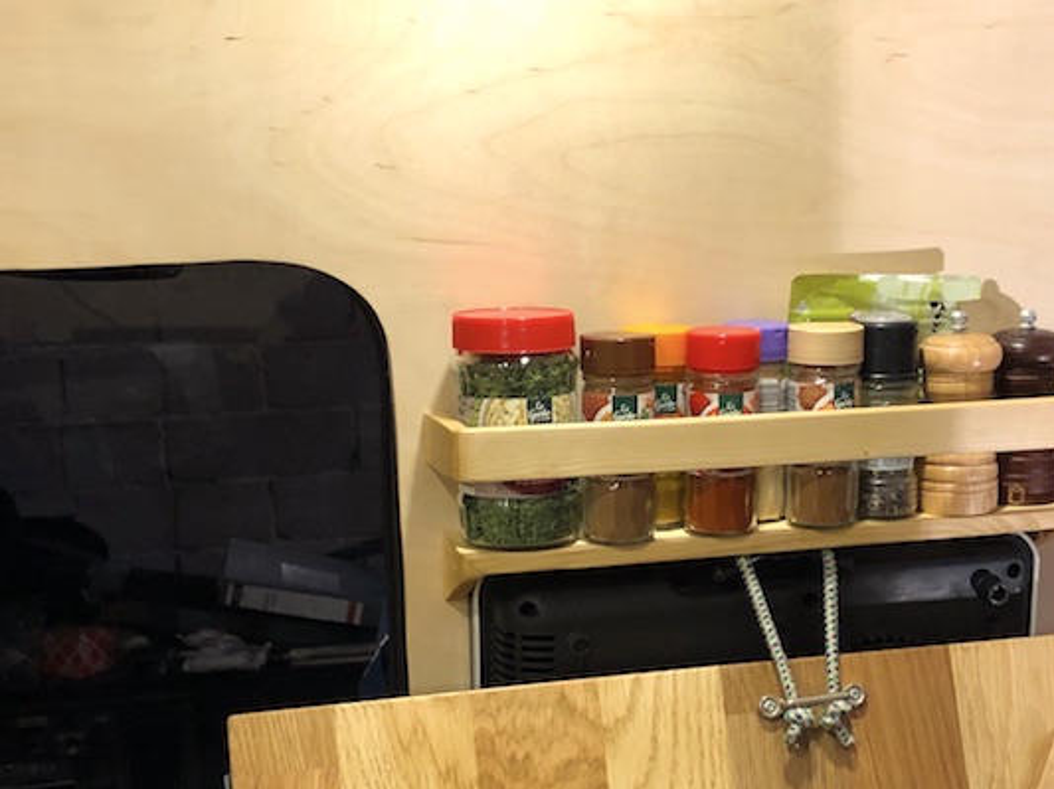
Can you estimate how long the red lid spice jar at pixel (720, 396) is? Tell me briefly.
Approximately 109 mm.
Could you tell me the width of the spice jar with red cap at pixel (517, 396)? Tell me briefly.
I'd put it at 58 mm.
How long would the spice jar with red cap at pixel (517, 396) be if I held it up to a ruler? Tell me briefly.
Maybe 121 mm.
